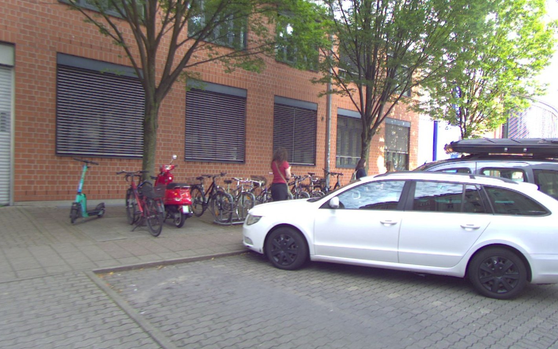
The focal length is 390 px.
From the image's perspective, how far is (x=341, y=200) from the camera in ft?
18.5

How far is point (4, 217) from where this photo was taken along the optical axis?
7726 mm

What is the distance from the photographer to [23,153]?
934 cm

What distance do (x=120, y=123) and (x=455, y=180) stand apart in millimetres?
9108

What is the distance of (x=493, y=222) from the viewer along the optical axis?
15.9ft

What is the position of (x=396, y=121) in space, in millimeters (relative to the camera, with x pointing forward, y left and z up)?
(19991, -5987, 2611)

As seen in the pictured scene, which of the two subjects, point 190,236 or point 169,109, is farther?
point 169,109

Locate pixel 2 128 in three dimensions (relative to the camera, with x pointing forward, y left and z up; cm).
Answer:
(922, 661, 106)

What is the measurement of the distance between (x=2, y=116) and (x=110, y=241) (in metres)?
5.35

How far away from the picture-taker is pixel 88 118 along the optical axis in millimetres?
10406

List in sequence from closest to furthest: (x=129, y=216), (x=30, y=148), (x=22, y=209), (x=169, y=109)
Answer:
1. (x=129, y=216)
2. (x=22, y=209)
3. (x=30, y=148)
4. (x=169, y=109)

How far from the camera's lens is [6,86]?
30.3 ft

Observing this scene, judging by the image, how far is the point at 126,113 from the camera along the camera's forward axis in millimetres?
11084

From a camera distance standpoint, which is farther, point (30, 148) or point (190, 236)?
point (30, 148)

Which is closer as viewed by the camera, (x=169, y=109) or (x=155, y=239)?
(x=155, y=239)

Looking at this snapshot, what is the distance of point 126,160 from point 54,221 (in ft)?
11.6

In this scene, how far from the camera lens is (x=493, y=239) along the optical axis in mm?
4825

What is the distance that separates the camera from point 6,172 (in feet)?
30.3

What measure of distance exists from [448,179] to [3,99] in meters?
9.84

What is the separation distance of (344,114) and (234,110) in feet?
19.6

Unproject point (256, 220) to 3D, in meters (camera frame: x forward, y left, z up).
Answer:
(6.01, 0.35, -0.69)

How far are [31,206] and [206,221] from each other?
4.39m

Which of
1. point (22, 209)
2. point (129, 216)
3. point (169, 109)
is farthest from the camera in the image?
point (169, 109)
